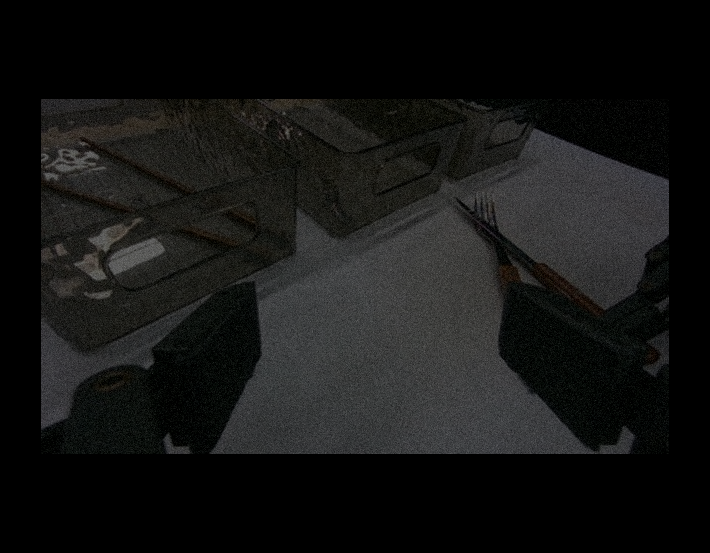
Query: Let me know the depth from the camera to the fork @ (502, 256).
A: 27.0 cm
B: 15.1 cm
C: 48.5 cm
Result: A
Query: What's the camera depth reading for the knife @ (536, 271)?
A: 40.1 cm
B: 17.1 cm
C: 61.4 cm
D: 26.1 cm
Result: D
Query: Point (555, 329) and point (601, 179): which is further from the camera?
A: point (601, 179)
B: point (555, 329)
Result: A
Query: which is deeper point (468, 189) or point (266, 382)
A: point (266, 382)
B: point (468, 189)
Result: B
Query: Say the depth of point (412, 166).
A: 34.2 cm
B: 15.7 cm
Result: A
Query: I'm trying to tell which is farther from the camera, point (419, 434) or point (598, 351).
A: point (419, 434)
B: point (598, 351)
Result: A
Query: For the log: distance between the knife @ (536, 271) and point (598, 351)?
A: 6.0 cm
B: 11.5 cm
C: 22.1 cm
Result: C
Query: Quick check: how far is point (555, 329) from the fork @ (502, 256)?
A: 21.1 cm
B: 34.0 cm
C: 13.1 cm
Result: A
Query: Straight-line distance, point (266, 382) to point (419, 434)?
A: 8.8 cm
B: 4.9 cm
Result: A
